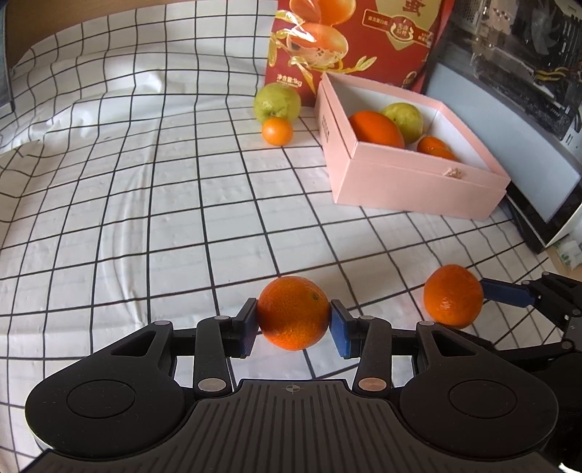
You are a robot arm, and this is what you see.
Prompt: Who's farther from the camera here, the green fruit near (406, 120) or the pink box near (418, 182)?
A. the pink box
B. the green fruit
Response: B

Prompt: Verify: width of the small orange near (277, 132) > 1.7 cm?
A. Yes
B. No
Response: A

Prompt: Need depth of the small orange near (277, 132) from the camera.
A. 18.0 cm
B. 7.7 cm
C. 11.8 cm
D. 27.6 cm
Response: D

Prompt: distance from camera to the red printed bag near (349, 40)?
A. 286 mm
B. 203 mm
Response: A

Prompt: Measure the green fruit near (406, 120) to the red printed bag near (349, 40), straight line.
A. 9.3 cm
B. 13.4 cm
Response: B

